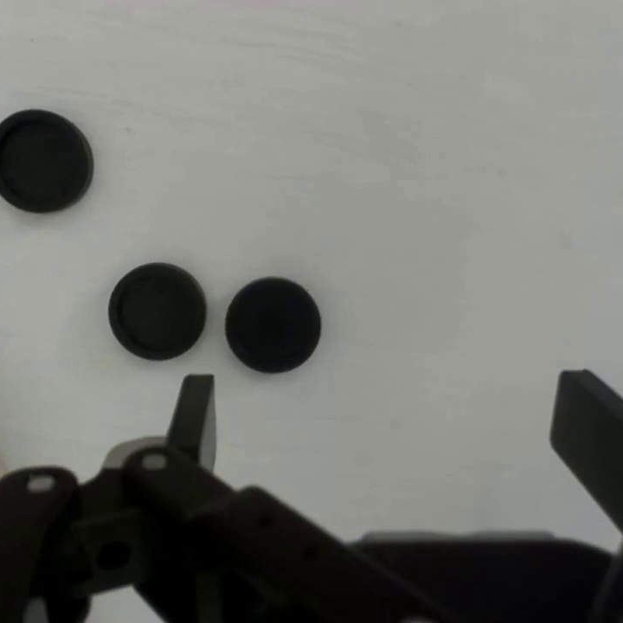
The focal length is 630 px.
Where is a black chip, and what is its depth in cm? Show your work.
Position in the image: (36, 154)
Endpoints: (39, 110), (39, 212)
Span in the image = 212 - 110 = 102 px
True span ≈ 3.1 cm
Distance = focal length × true span / span in the image = 630 × 3.1 / 102 = 19.1 cm
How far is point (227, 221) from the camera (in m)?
0.208
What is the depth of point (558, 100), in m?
0.203
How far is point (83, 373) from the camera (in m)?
0.216
